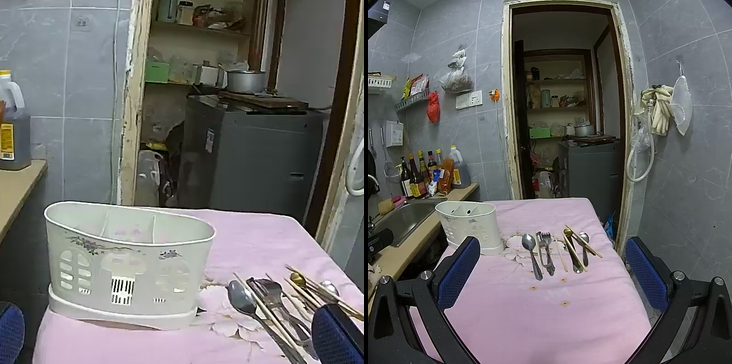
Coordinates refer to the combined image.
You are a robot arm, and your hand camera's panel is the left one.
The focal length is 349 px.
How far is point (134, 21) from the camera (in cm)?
80.5
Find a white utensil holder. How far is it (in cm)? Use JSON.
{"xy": [130, 260], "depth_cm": 35.7}
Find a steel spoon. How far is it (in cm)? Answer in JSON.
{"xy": [245, 302], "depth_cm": 45.0}
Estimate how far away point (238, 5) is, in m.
2.00
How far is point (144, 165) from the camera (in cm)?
191.9
